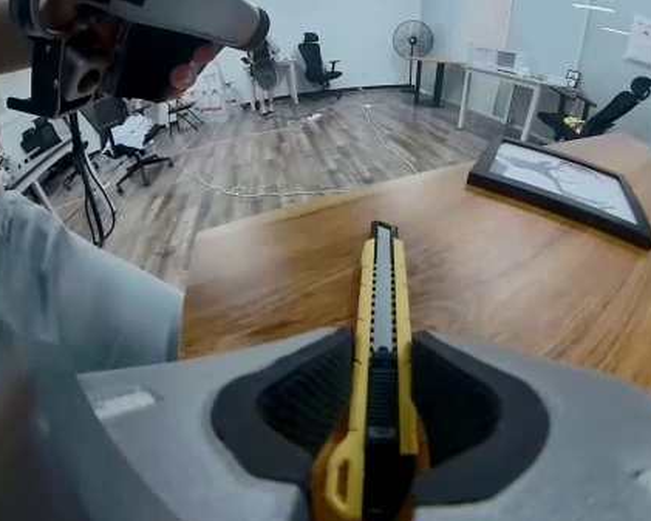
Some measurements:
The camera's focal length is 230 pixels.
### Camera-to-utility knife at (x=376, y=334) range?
Approximately 117 mm

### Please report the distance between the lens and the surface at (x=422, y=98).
Approximately 3317 mm

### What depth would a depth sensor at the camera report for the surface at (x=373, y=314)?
Approximately 124 mm

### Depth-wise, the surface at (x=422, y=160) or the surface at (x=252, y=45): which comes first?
The surface at (x=252, y=45)

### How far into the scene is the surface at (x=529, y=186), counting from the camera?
Approximately 159 mm

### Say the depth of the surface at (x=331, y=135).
Approximately 2367 mm

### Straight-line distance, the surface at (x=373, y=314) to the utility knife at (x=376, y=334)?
Approximately 11 mm

